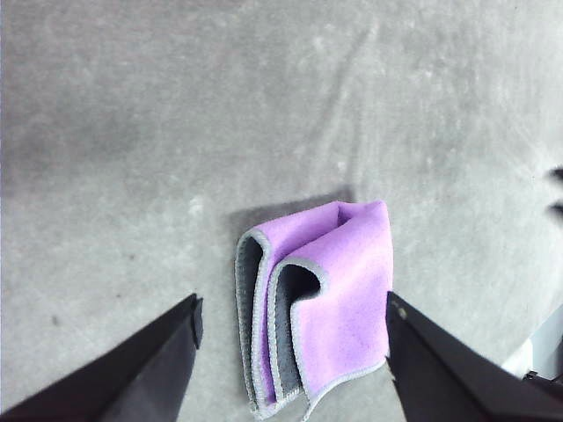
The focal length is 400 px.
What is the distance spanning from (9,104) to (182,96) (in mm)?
79

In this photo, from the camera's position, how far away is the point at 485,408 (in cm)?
7.0

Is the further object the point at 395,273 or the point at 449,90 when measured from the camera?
the point at 449,90

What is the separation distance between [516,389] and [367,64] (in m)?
0.28

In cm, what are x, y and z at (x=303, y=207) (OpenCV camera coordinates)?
(0.7, -0.2, 28.1)

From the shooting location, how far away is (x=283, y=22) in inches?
10.27

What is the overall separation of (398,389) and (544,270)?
2.137 feet

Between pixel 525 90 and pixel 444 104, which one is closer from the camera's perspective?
pixel 444 104

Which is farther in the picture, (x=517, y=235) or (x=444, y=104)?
(x=517, y=235)

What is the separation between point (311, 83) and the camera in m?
0.28

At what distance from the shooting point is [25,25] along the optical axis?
0.554ft

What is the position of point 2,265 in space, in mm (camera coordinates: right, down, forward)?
(-123, 23, 169)

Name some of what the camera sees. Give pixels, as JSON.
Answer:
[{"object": "cloth", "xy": [320, 298]}]

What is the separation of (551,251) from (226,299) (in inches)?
24.34

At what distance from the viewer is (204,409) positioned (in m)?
0.24

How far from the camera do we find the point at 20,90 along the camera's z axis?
0.556 feet

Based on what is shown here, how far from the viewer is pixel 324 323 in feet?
0.89

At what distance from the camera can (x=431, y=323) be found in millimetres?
107
